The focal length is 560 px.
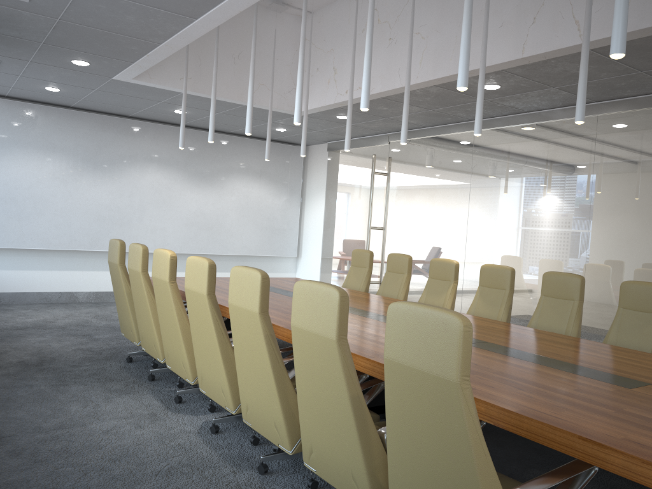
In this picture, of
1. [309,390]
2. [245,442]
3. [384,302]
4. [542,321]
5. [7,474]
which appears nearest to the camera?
[309,390]

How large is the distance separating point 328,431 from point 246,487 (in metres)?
0.96

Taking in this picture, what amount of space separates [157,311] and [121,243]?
49.1 inches

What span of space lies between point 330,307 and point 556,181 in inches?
230

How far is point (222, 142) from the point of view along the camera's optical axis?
11563mm

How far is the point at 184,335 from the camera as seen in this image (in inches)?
189

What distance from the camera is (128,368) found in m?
6.17

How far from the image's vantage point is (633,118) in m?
6.81

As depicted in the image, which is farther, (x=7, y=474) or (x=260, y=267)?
(x=260, y=267)

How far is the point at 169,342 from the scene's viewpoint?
509cm

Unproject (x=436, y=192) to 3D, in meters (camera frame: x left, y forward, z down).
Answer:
(-1.85, 9.44, -0.87)

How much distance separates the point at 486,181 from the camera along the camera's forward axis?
28.2ft

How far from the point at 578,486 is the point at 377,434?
0.93m

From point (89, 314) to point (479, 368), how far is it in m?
7.57

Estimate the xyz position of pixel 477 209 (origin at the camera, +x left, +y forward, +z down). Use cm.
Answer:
(-233, 872, -55)

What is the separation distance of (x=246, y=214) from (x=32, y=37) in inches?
248

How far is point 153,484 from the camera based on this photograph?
11.7 feet

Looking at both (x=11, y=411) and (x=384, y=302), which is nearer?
(x=11, y=411)

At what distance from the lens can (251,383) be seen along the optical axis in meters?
3.73

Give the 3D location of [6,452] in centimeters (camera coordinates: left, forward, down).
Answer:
(220, 388, 143)

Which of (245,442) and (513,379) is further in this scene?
(245,442)

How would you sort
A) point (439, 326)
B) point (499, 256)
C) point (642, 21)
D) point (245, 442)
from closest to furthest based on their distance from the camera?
point (439, 326), point (245, 442), point (642, 21), point (499, 256)

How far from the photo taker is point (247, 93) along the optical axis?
28.0 feet
